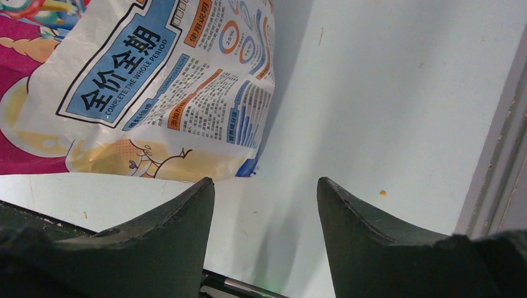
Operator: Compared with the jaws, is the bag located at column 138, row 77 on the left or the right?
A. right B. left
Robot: B
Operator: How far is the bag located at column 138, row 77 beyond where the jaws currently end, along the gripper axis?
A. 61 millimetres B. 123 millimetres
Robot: A
